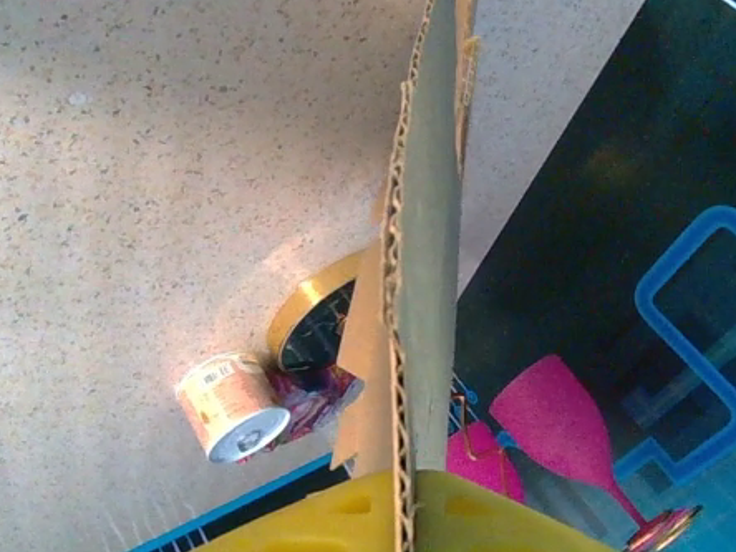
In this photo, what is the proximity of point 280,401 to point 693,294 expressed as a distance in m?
0.373

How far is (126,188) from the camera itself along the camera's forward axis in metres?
0.349

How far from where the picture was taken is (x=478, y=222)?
2.067ft

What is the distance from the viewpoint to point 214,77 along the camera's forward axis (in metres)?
0.326

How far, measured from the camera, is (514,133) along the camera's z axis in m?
0.537

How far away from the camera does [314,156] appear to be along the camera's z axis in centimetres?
41.5

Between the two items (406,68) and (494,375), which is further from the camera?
(494,375)

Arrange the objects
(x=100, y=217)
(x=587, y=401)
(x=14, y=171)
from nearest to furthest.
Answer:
(x=14, y=171)
(x=100, y=217)
(x=587, y=401)

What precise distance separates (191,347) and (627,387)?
39.9 cm

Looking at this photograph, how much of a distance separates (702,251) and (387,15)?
0.328 metres

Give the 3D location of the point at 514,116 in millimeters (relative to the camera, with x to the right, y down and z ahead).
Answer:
(119, -129, 516)

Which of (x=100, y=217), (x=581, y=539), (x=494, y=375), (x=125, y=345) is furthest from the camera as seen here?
(x=494, y=375)

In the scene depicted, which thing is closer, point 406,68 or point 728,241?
point 406,68

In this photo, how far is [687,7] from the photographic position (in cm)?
46.9

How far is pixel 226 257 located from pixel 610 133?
0.342m

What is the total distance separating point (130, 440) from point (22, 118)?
354mm

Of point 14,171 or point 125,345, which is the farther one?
point 125,345

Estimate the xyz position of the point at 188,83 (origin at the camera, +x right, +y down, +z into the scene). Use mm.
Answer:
(-88, -95, 320)

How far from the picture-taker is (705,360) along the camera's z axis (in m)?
0.535

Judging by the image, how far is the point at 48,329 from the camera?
0.400 meters

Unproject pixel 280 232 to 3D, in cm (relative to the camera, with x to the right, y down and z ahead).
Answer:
(-6.1, -3.1, 46.0)

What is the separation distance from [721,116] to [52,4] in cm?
44.6

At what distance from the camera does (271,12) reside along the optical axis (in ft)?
1.032
